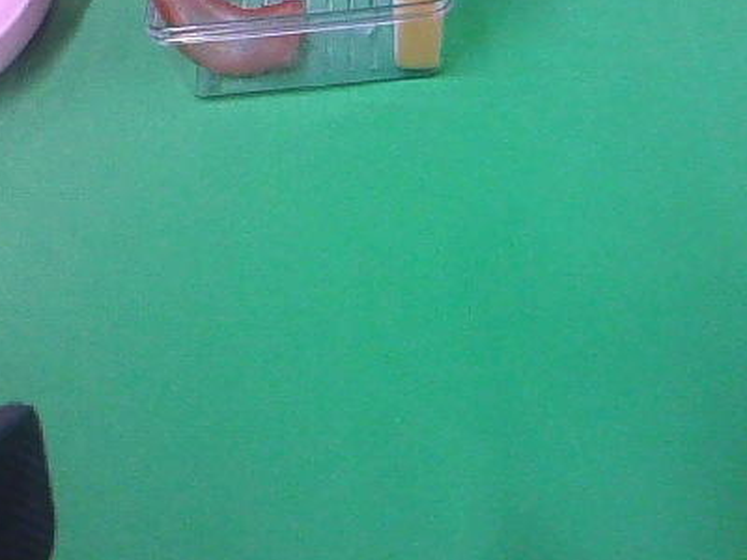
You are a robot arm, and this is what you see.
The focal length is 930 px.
In gripper-forward terms, how far away is the cloth @ (409, 266) from the tips?
Options: 12 cm | 24 cm | 6 cm
24 cm
am i left of the cloth @ (409, 266)
Options: Yes | No
Yes
